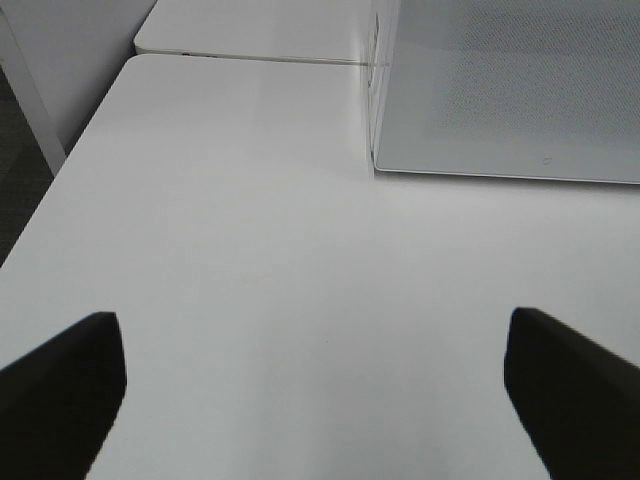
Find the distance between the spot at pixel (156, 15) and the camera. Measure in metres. 0.779 metres.
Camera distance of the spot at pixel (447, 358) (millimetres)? 382 millimetres.
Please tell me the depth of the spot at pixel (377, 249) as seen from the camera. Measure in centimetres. 45.6 centimetres.
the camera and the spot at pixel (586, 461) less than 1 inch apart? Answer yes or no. No.
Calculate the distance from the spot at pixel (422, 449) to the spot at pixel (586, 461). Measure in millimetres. 271 millimetres.
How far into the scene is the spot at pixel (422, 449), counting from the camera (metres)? 0.337 metres.
